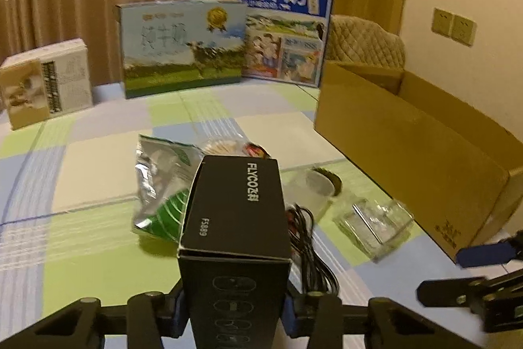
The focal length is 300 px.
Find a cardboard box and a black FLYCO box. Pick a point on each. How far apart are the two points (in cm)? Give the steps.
Cardboard box: at (461, 172), depth ≈ 25.1 cm
Black FLYCO box: at (233, 255), depth ≈ 10.4 cm
Offset in the image plane ≈ 25.0 cm
Depth offset = 25.1 − 10.4 = 14.7 cm
Total distance = √(offset in the image plane² + depth offset²) = √(25.0² + 14.7²) = 29.0 cm
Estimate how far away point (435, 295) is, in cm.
15.3
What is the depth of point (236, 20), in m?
0.552
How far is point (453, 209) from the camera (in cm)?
27.2
